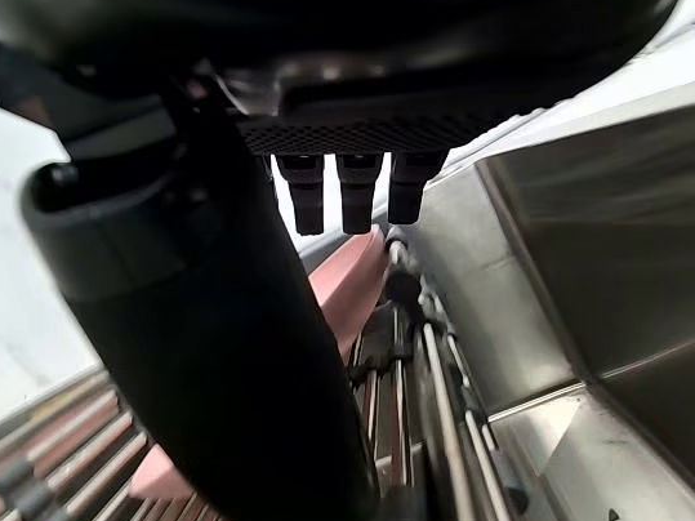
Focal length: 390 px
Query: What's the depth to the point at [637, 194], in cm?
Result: 24.3 cm
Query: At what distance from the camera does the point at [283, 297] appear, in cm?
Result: 5.5 cm
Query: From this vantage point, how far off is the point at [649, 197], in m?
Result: 0.242 m
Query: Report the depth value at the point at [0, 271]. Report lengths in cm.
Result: 52.5 cm
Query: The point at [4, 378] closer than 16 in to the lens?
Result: no
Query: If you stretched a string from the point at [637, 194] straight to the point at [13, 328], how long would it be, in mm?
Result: 741 mm
